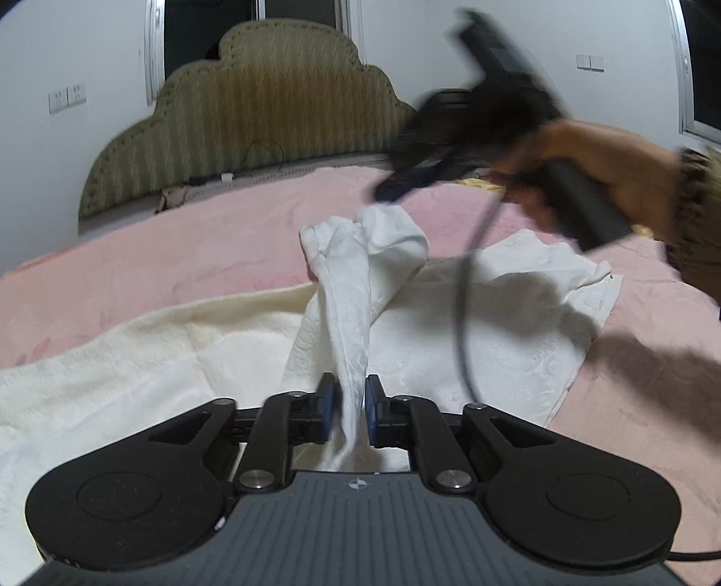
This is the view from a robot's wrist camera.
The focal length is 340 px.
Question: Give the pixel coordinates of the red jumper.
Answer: No red jumper in view, so I can't say.

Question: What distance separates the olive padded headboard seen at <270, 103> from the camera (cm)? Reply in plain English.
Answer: Estimated at 133.2 cm.

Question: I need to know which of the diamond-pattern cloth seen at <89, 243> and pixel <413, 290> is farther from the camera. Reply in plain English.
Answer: This photo doesn't show any diamond-pattern cloth.

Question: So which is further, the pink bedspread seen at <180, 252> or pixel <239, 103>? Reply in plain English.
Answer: Pixel <239, 103>.

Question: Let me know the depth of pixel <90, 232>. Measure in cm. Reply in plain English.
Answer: Roughly 103.6 cm.

